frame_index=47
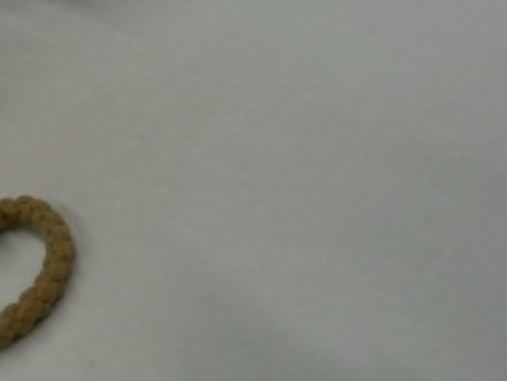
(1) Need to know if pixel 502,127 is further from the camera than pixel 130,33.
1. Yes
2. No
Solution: 2
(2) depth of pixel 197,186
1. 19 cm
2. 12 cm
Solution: 1
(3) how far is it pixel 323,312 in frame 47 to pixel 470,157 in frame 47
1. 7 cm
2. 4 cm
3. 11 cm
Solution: 1
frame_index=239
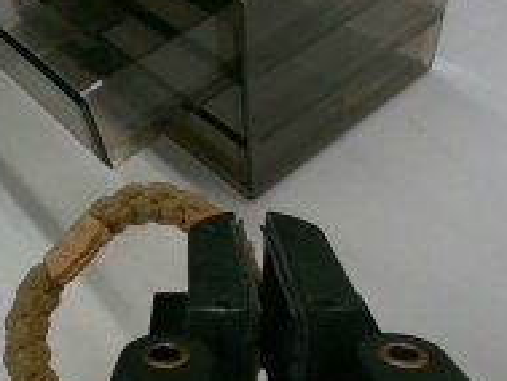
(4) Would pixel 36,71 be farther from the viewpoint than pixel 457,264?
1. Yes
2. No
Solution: 2
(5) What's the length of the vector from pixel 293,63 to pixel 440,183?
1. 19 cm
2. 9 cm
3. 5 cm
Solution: 2
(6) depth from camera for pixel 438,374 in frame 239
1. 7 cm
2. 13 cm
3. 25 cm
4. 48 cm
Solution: 1
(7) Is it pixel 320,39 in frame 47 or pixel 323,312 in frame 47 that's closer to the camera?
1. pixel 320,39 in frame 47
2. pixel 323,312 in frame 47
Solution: 2
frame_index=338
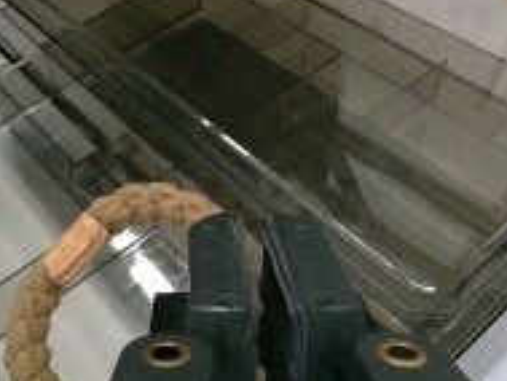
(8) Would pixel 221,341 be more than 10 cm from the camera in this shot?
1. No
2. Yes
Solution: 1
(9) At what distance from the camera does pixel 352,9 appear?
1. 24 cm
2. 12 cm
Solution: 1
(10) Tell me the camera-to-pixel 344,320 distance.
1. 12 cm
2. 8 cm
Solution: 2
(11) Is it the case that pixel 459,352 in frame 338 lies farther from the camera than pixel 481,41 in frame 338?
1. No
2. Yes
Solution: 1
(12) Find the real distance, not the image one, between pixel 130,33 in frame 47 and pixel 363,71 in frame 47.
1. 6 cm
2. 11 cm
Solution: 2
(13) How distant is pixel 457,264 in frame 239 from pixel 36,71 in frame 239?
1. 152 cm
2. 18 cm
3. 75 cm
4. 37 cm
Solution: 2
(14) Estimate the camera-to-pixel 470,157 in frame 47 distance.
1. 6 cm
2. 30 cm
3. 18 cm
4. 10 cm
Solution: 3
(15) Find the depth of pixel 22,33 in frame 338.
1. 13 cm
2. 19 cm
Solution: 2
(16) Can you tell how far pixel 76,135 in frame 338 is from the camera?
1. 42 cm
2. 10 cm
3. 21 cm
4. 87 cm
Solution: 3
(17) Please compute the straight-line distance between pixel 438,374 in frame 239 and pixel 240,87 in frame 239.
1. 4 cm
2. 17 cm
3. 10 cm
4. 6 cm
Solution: 2
